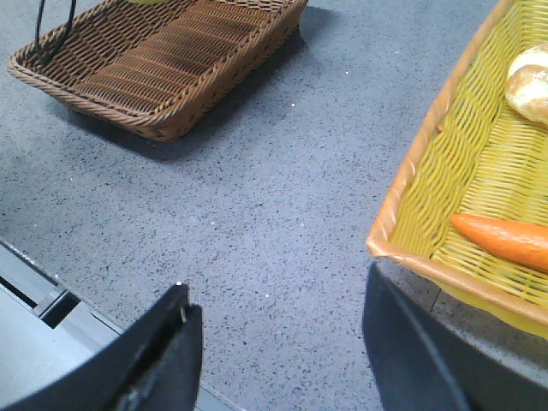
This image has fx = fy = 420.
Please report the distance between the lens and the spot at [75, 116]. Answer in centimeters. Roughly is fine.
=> Somewhere near 51 cm.
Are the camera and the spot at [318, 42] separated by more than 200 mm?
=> Yes
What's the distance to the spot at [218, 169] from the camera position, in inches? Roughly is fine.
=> Estimated at 17 in.
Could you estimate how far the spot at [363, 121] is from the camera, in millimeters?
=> Roughly 447 mm from the viewpoint.
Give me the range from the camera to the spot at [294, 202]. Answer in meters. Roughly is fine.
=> It's about 0.38 m away.
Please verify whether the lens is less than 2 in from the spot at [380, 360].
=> No
